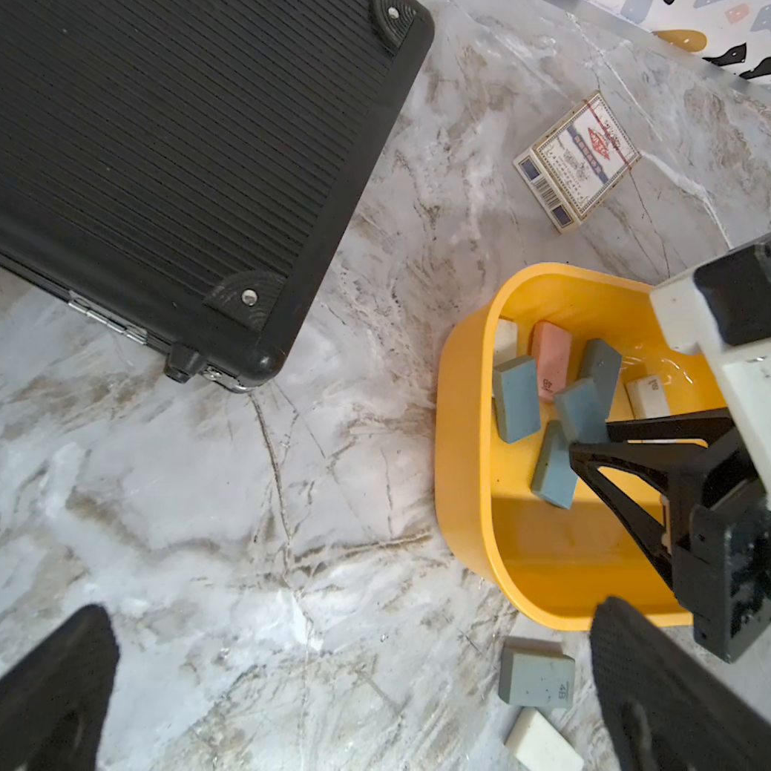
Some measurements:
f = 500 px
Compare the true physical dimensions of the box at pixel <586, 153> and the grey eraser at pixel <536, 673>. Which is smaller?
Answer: grey eraser
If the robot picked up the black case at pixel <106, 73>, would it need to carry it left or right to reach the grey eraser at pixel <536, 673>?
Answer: right
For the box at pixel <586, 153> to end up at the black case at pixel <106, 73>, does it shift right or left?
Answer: left
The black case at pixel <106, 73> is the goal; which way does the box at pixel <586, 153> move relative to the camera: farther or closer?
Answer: closer
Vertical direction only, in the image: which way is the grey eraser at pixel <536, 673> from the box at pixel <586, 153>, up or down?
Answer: down
